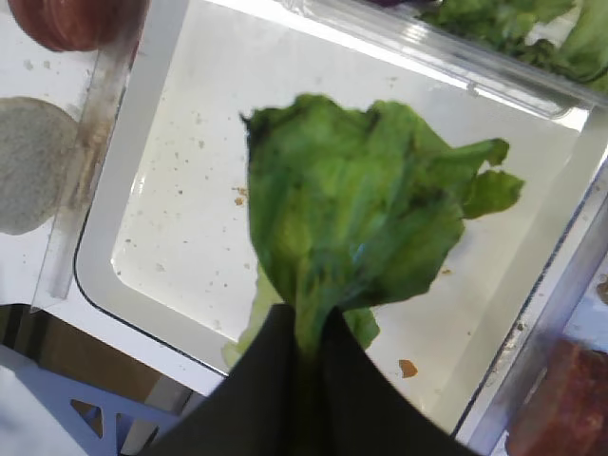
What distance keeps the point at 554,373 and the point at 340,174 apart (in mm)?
179

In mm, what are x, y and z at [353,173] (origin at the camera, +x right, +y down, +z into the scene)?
(11, -9, 106)

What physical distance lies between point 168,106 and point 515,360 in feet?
0.843

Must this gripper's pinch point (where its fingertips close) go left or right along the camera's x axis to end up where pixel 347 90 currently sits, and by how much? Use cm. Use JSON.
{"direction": "right", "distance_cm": 2.4}

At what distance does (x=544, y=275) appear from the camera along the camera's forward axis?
0.257m

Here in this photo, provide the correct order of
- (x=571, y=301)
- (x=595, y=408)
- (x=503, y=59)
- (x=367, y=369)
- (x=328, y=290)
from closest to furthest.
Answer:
(x=367, y=369), (x=328, y=290), (x=595, y=408), (x=503, y=59), (x=571, y=301)

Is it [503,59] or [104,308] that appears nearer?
[503,59]

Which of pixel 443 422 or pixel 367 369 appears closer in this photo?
pixel 367 369

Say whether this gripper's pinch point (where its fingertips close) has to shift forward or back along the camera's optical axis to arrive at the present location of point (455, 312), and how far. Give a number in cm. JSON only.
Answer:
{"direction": "forward", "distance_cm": 15.1}

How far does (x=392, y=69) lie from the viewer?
26.0cm

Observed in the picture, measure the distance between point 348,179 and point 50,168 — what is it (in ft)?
0.819

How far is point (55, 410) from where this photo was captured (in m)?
0.434

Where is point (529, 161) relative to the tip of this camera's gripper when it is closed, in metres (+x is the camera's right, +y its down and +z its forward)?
(0.119, -0.061, 0.131)

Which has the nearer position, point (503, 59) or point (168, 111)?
point (503, 59)

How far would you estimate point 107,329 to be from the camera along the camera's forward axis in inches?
13.14

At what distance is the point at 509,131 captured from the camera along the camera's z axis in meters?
0.250

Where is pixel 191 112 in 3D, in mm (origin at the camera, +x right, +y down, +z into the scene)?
(-72, -63, 291)

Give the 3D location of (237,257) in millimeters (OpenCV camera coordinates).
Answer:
(-45, 28, 298)

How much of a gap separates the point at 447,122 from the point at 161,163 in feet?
0.586

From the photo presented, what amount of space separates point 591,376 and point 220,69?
25.1 cm

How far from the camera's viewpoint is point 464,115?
254 mm

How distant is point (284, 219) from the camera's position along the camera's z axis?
11.1 cm

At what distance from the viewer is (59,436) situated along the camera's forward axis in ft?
1.450

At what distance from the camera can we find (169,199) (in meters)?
0.303

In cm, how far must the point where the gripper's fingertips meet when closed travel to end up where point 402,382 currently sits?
18.9

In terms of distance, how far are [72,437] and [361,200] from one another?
0.468 metres

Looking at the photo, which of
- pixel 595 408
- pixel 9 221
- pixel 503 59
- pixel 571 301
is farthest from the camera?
pixel 9 221
